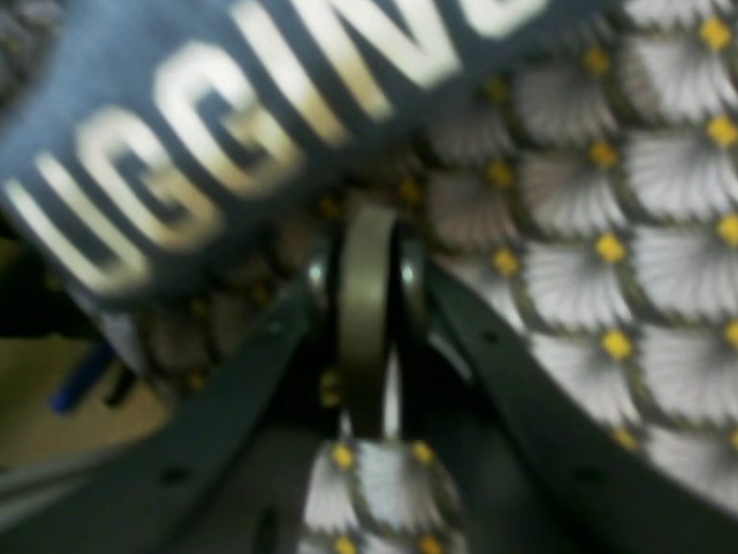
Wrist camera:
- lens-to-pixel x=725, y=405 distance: 13.0 centimeters
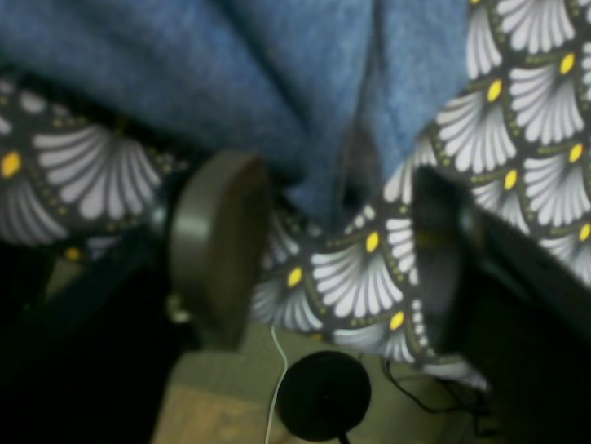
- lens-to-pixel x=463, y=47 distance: 13.0 centimeters
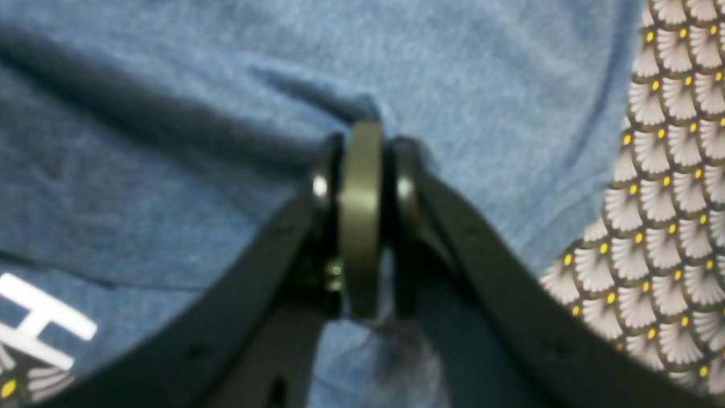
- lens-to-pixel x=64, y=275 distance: 16.9 centimeters
